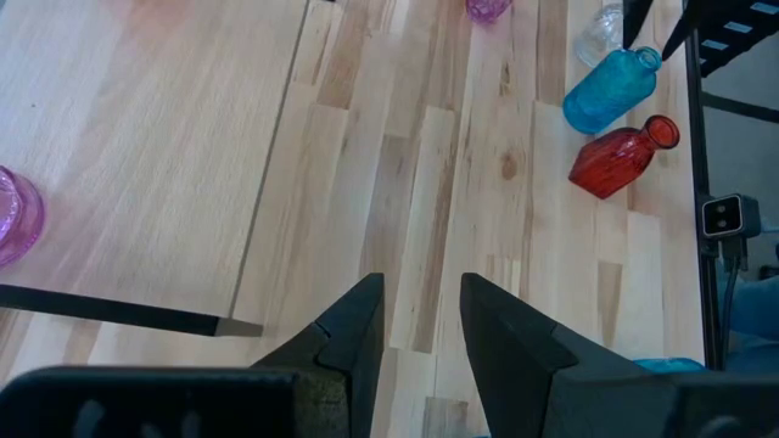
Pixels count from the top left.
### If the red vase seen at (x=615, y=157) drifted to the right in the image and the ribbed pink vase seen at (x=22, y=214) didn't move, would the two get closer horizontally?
No.

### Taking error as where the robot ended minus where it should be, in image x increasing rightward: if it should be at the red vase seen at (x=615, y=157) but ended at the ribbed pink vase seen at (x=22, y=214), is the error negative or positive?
Negative.

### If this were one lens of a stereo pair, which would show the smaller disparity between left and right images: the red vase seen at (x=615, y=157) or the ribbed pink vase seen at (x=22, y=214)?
The red vase.

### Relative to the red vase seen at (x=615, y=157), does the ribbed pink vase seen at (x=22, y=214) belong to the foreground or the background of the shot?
The foreground.

